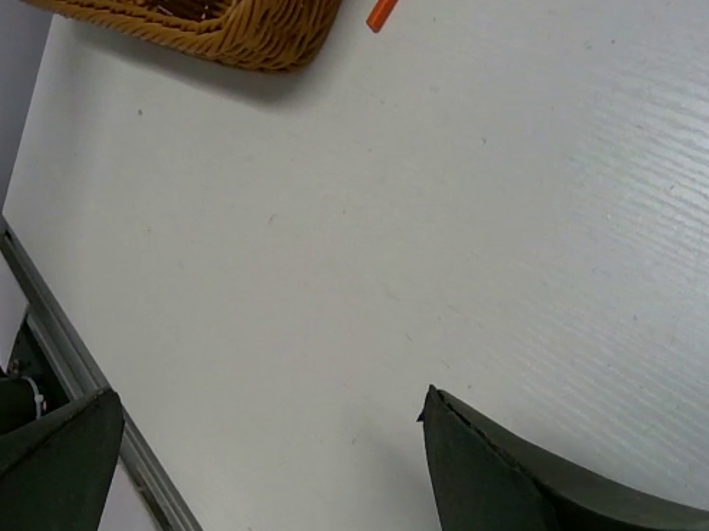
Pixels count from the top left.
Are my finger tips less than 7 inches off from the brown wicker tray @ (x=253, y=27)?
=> Nope
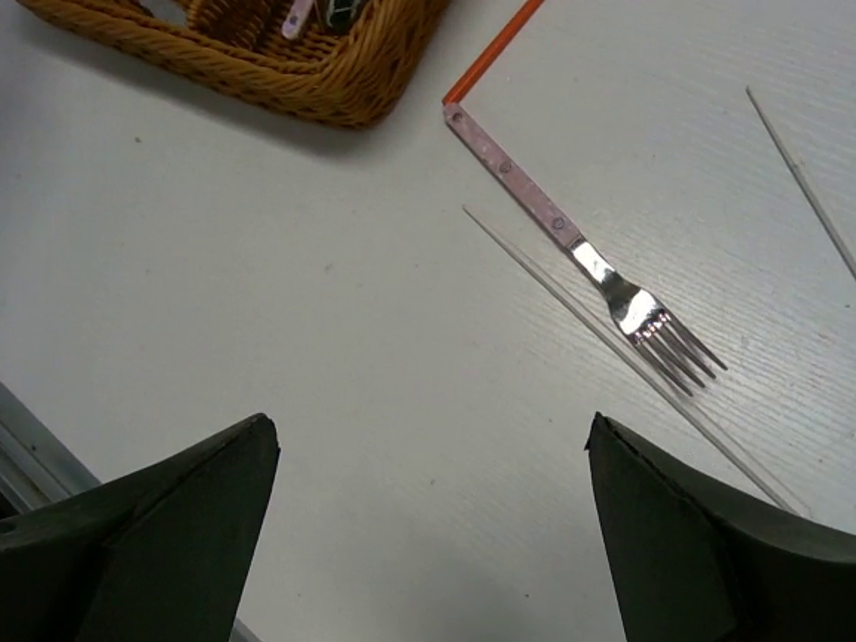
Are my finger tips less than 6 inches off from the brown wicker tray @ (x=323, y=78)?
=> Nope
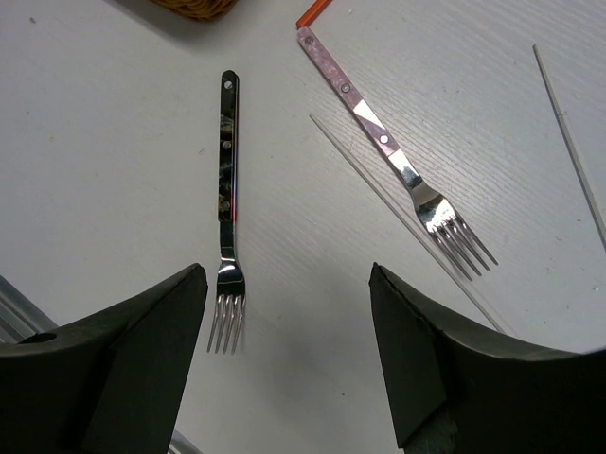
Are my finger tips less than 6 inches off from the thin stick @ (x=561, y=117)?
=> Nope
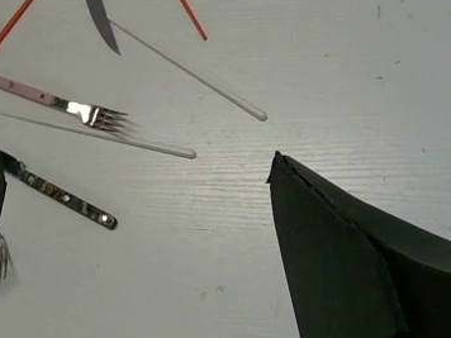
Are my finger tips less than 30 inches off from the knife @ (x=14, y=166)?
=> Yep
